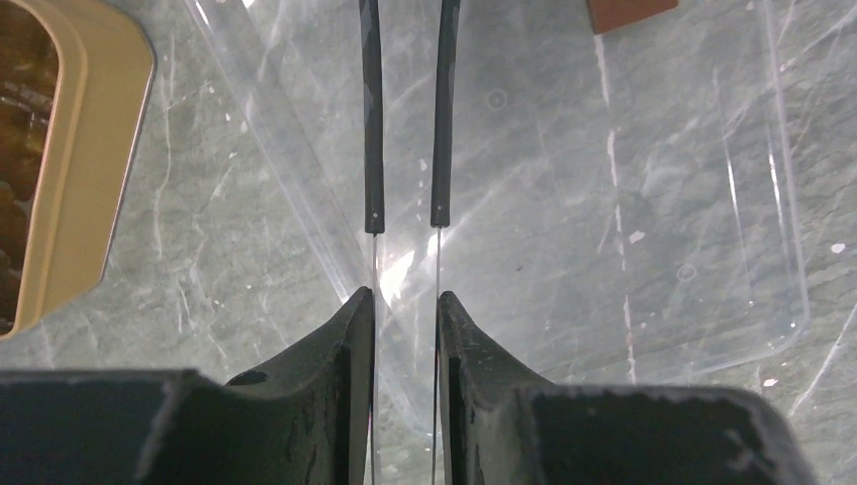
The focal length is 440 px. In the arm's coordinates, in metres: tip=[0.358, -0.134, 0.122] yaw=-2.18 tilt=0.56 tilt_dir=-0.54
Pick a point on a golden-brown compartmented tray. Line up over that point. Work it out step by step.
Golden-brown compartmented tray: pixel (76, 53)
Where the gripper would land: (425, 214)
Error right in the picture: about -0.147 m
Error up in the picture: about 0.081 m
Picture right, in the arm's axes = (cos(yaw), sin(yaw)) = (cos(-2.18), sin(-2.18)) = (-0.572, -0.820)
Picture up, in the arm's axes = (-sin(yaw), cos(yaw)) = (0.820, -0.572)
Move = error right * picture right + error up * picture up = -0.147 * (-0.572, -0.820) + 0.081 * (0.820, -0.572) = (0.151, 0.074) m
Goal = tip + move = (0.358, -0.134) + (0.151, 0.074) = (0.509, -0.060) m
Distance to move = sqrt(0.151^2 + 0.074^2) = 0.168 m
Lined up to begin with (within 0.02 m)? 0.168 >= 0.02, so no
